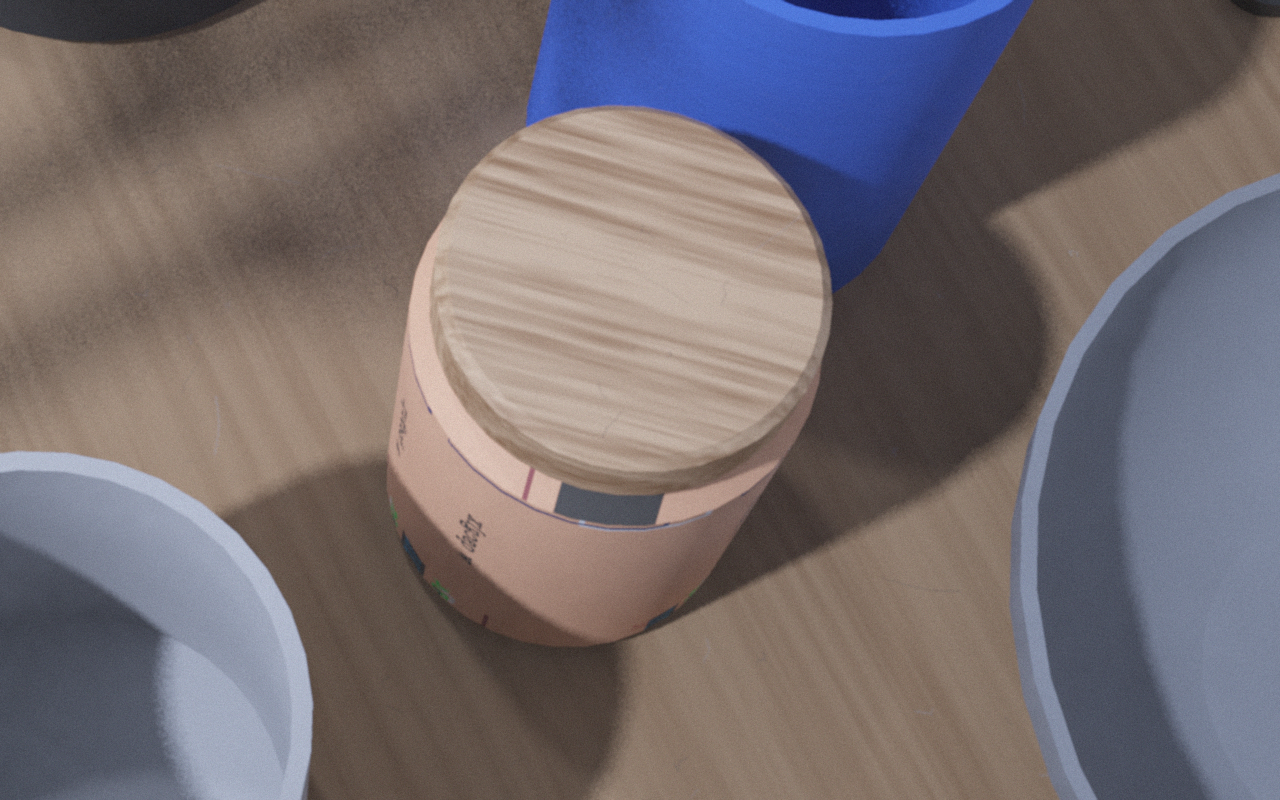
Question: How far away does the jar at (x=601, y=371) sit from the point where this was shot?
Answer: 327 millimetres.

Question: is the spot at pixel (x=937, y=783) closer than 200 millimetres to the camera
Yes or no?
Answer: No.

Question: Which of the spot at pixel (x=976, y=106) and the spot at pixel (x=156, y=743) is at the greater distance from the camera?
Answer: The spot at pixel (x=976, y=106).

Question: What distance separates the spot at pixel (x=404, y=647) from the camera?
Answer: 407 millimetres.

